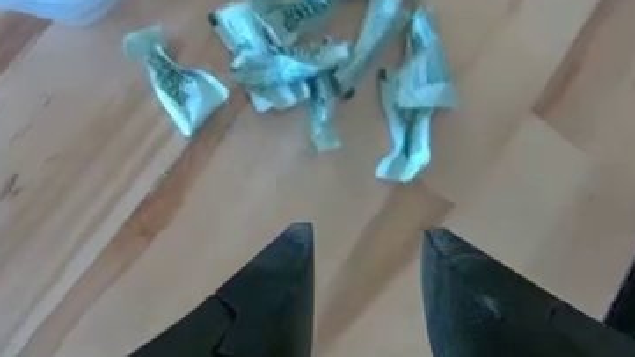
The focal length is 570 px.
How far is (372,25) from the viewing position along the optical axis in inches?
11.54

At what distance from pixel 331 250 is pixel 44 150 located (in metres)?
0.144

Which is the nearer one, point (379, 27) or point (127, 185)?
point (127, 185)

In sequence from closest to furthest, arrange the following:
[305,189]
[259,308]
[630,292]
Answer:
[259,308]
[305,189]
[630,292]

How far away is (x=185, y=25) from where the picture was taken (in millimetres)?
285

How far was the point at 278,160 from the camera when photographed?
0.285 meters

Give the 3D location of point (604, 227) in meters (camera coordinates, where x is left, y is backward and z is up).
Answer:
(-0.158, -0.313, -0.027)

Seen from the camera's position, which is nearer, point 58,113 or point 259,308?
point 259,308

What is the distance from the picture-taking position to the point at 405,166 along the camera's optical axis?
291 mm

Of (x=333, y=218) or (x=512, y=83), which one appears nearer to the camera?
(x=333, y=218)

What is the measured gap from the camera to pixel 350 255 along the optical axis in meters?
0.286

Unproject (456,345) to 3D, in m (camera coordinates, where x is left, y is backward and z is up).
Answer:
(-0.023, -0.095, -0.027)

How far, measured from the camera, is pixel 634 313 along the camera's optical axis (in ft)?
1.008

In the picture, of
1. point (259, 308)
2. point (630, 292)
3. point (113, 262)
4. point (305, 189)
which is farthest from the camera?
point (630, 292)

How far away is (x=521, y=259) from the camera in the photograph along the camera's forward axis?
30.2 centimetres

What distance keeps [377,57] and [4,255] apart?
202 mm

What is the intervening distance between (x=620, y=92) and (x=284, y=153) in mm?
200

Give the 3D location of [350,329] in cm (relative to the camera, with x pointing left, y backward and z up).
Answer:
(-1.6, -28.2, -7.4)

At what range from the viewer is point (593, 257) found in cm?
31.0

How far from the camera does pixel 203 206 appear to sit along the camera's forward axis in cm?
27.6

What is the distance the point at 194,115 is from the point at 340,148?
0.074 metres

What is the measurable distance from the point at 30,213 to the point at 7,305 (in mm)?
41

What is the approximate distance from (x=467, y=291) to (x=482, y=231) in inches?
8.70
